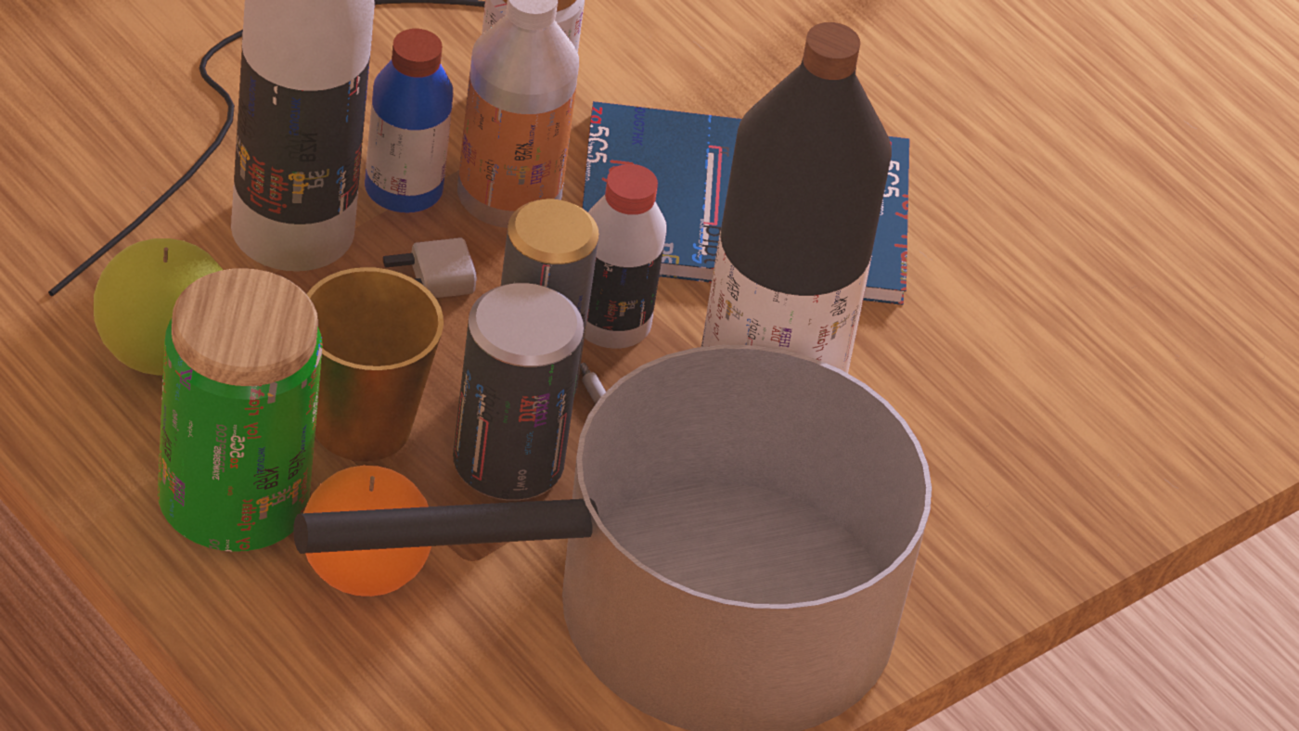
Say the depth of the spot at pixel 484,419. (in cm) 263cm.
At what distance from the camera does the pot at 720,519 appear? (in cm) 267cm.
Let me know the depth of the plug at 591,383. (in cm) 273cm.
How far is it from the spot at pixel 591,45 over to the charger at 439,266? (in cm) 25cm.
Given 200cm, is the spot at pixel 411,207 nearer the camera than that? No.
